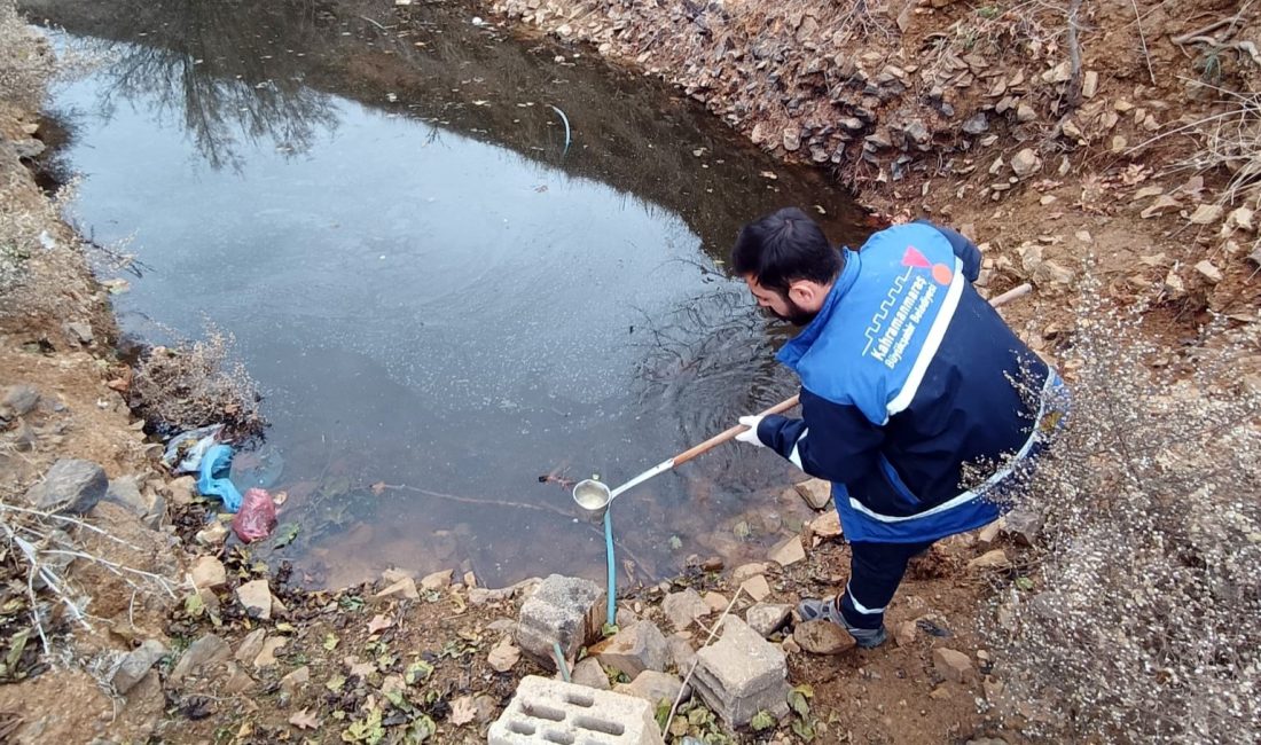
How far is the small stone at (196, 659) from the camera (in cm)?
266.2
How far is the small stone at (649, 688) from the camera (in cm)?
249.2
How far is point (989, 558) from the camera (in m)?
2.998
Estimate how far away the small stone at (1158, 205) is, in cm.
429.3
